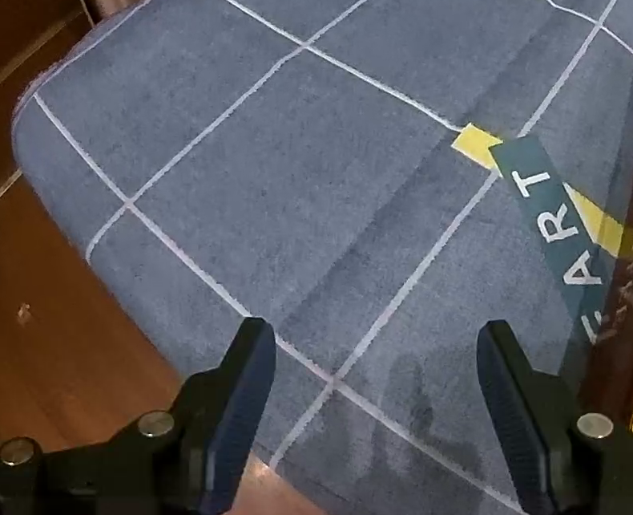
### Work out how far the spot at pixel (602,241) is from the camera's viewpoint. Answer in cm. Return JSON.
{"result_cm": 19.2}

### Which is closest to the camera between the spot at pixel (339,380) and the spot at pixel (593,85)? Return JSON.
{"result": "spot at pixel (339,380)"}

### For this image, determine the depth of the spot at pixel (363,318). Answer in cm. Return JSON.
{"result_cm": 19.1}

